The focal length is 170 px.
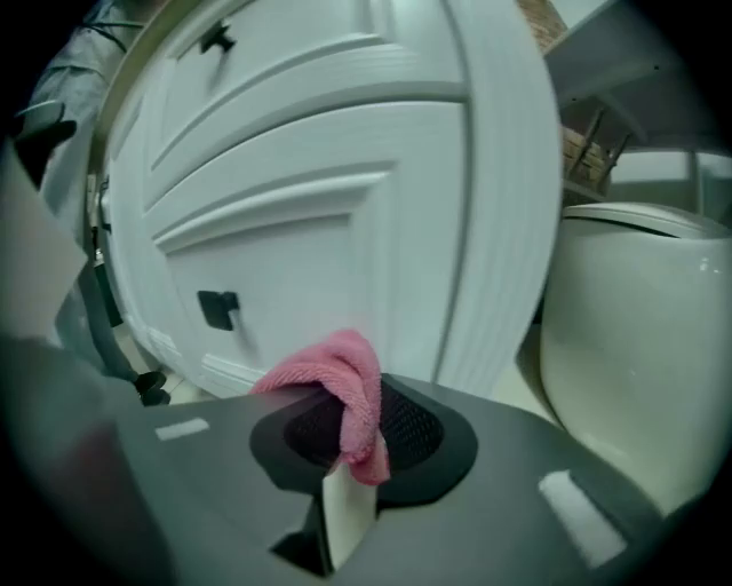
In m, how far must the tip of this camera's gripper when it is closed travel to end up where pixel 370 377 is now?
0.012

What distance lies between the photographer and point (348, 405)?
0.290ft

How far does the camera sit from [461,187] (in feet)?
0.213

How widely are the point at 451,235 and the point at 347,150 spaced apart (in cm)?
5.9

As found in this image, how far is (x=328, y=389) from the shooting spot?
86mm

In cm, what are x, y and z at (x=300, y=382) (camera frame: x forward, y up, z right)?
(8.5, -5.1, -3.8)

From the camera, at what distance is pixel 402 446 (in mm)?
76

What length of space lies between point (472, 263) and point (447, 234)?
0.019 meters

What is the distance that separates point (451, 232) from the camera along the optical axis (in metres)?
0.070

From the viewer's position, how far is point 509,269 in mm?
71

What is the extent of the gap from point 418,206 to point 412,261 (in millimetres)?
24

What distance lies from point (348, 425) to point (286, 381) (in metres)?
0.046

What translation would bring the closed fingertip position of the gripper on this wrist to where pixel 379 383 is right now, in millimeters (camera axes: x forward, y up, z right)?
(-8, -5, 13)

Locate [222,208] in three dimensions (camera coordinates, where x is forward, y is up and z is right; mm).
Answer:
(82, 51, -91)

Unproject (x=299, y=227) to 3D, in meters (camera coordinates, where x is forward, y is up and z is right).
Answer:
(0.089, 0.035, -0.039)

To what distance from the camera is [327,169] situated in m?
0.067

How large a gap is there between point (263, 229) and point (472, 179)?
4.54 inches

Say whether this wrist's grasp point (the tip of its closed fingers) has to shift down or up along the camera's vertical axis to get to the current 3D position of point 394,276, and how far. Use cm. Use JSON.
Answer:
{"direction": "up", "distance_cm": 6.0}

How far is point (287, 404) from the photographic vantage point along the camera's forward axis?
0.065 metres

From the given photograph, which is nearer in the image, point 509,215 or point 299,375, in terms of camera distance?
point 509,215

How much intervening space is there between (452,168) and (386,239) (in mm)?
44

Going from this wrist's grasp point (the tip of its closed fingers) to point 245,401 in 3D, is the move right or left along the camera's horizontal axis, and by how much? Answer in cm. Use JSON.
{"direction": "left", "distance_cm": 4.9}

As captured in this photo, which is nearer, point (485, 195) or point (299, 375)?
point (485, 195)

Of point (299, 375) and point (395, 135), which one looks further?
point (299, 375)

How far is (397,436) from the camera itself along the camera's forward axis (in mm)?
81
